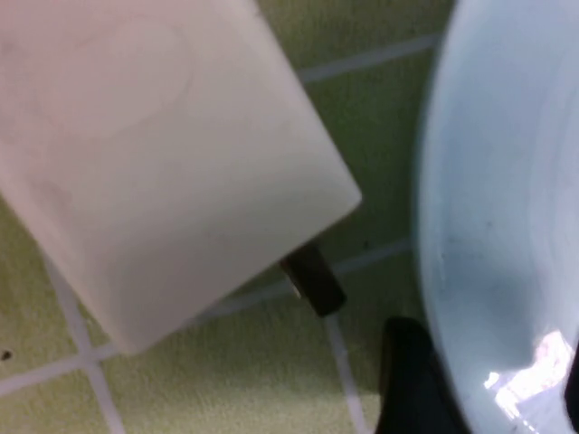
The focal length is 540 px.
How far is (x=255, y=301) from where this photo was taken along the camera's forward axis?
0.11 m

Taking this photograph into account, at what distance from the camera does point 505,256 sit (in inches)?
4.66

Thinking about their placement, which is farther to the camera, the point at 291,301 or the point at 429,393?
the point at 291,301

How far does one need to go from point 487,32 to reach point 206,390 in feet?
0.31

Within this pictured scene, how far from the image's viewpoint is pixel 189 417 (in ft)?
0.37

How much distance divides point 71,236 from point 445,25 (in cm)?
8.5

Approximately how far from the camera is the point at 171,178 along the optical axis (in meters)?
0.08

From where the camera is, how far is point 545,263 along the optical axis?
0.12 metres

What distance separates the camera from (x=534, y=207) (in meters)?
0.12

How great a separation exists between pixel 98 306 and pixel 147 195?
18mm

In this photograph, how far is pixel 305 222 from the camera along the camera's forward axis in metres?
0.09

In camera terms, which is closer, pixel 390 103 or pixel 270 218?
pixel 270 218

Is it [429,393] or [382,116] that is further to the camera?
[382,116]

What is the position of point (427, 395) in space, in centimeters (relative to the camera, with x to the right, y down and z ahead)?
(2.1, 2.5, 8.1)

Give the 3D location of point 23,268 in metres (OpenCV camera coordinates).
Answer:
(-0.048, 0.008, 0.101)

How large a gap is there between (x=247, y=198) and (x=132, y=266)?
1.9cm

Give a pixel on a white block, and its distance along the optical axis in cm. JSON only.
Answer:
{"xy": [163, 154], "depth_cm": 7.9}

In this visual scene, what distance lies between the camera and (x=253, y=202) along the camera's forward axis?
83 millimetres
